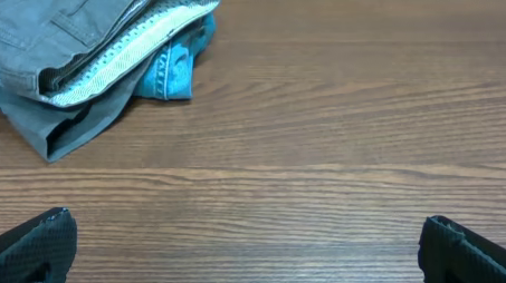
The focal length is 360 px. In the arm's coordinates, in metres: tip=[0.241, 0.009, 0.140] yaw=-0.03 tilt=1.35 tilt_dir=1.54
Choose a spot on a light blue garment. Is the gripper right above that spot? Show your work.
Light blue garment: at (165, 83)
Spot straight below the gripper: below the picture
Error right in the picture ≈ -0.082 m
Error up in the picture ≈ 0.242 m
Picture right, in the arm's axes = (cos(yaw), sin(yaw)) = (cos(-0.03), sin(-0.03)) = (1.000, -0.030)
Picture up, in the arm's axes = (-sin(yaw), cos(yaw)) = (0.030, 1.000)
Move = error right * picture right + error up * picture up = -0.082 * (1.000, -0.030) + 0.242 * (0.030, 1.000) = (-0.075, 0.244) m
Goal = tip + move = (0.241, 0.009) + (-0.075, 0.244) = (0.166, 0.253) m
Length of the move = sqrt((-0.075)^2 + 0.244^2) = 0.255 m
Lined up (within 0.02 m)? 0.255 >= 0.02, so no
